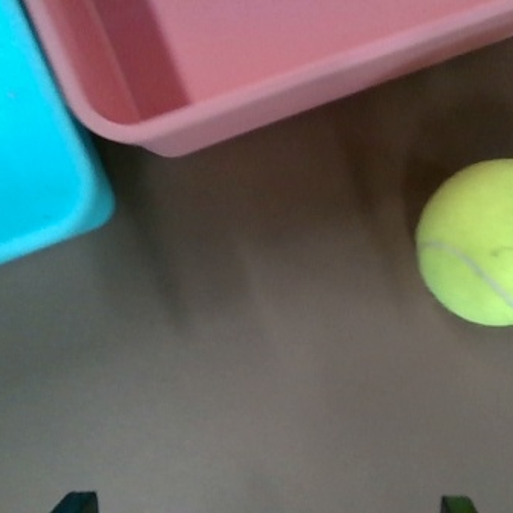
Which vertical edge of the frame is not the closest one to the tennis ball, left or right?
Left.
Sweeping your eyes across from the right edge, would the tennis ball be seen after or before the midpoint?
Before.
